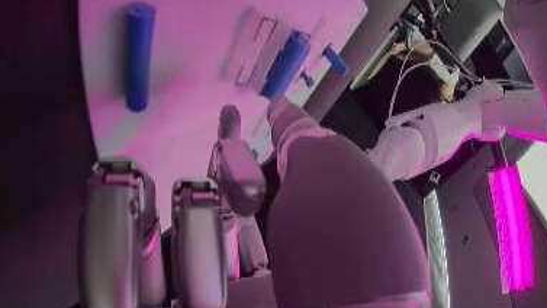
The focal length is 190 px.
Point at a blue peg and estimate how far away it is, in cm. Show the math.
Pixel: (140, 54)
Edges: (140, 2), (140, 111)
Apparent span = 111 - 2 = 109 px
Actual span ≈ 4.8 cm
Distance from the camera = focal length * actual span / apparent span = 190 * 4.8 / 109 = 8.4 cm
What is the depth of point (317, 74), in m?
0.343
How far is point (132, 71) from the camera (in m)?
0.081
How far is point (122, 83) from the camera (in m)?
0.093
